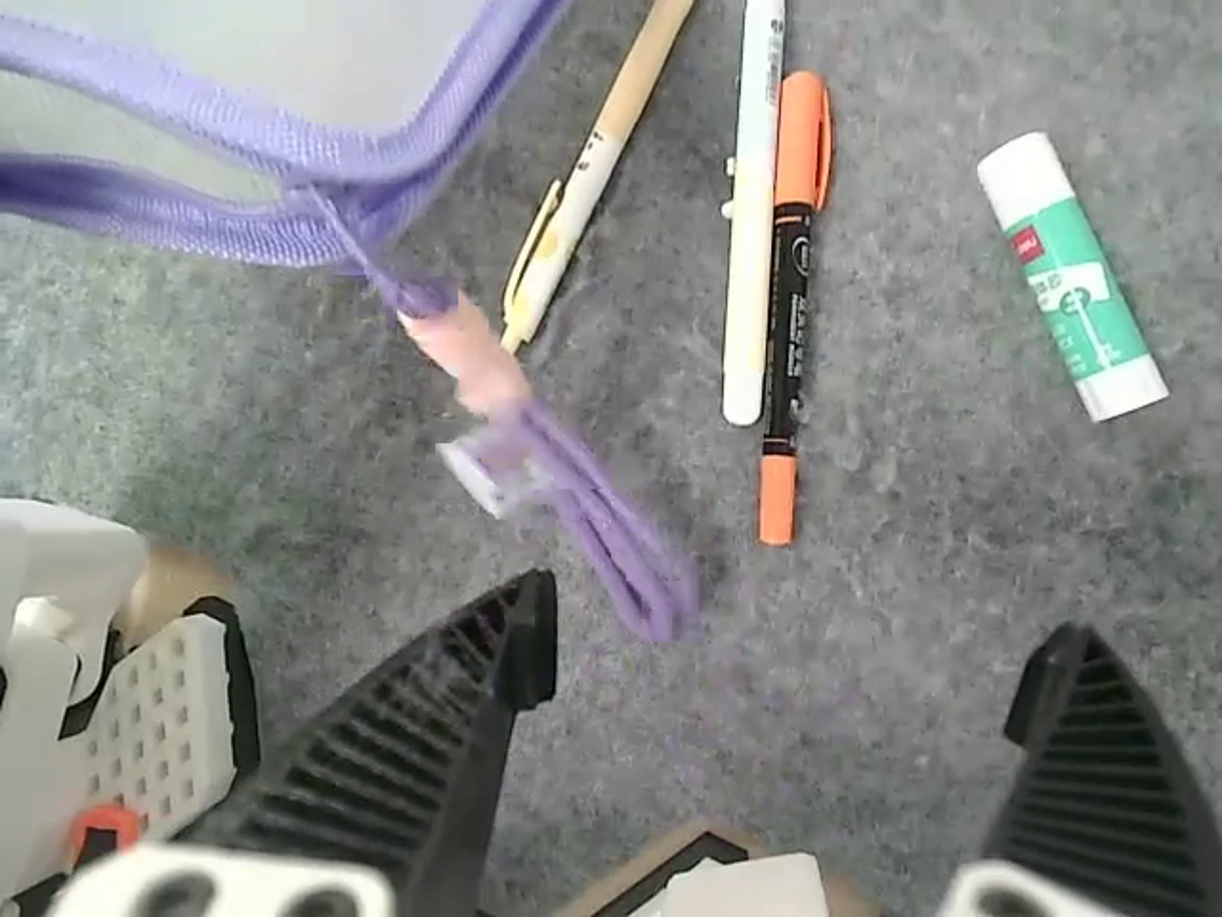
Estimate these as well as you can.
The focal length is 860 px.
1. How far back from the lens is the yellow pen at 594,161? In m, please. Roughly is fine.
0.27 m
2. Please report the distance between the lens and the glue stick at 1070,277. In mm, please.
238 mm
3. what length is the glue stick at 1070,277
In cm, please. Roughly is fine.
8 cm
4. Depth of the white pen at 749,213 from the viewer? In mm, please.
259 mm
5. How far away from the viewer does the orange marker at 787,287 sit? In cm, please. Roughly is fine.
26 cm
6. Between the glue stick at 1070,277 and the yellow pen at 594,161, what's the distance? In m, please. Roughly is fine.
0.14 m
